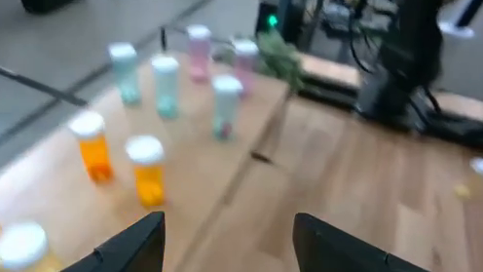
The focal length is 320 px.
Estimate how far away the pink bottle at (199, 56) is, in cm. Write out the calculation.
Real size ≈ 6.7 cm
Edge pixels: (199, 25), (199, 81)
Size in pixels = 81 - 25 = 56 px
Distance = focal length · real size / size in pixels = 320 · 6.7 / 56 = 38.3 cm
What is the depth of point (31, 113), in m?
1.895
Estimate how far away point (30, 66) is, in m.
2.246
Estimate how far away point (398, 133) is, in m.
0.591
